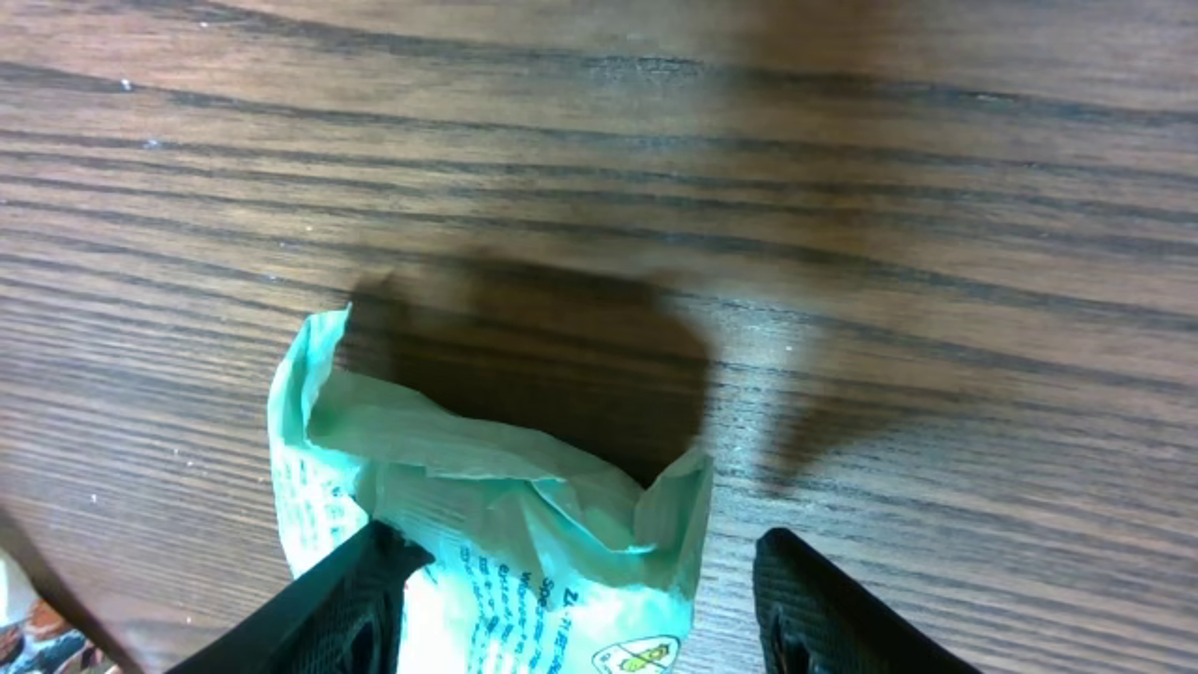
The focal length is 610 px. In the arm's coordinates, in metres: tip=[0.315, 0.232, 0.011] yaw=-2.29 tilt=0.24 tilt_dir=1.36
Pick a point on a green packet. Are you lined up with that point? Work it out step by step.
Green packet: at (551, 592)
Going straight down, the gripper lands at: (593, 556)
Error right in the image ≈ -0.003 m
Error up in the image ≈ 0.005 m, ignoring height (the point only appears below the landing spot because of the viewpoint)
Image right, in the arm's axes = (cos(yaw), sin(yaw)) = (cos(-2.29), sin(-2.29)) = (-0.659, -0.752)
Image up, in the arm's axes = (-sin(yaw), cos(yaw)) = (0.752, -0.659)
Move = error right × image right + error up × image up = -0.003 × (-0.659, -0.752) + 0.005 × (0.752, -0.659) = (0.006, -0.001) m
Target = tip + move = (0.315, 0.232) + (0.006, -0.001) = (0.321, 0.231) m
Length of the move = √(0.006² + (-0.001)²) = 0.006 m
Lined up (within 0.02 m)? 0.006 < 0.02, so yes
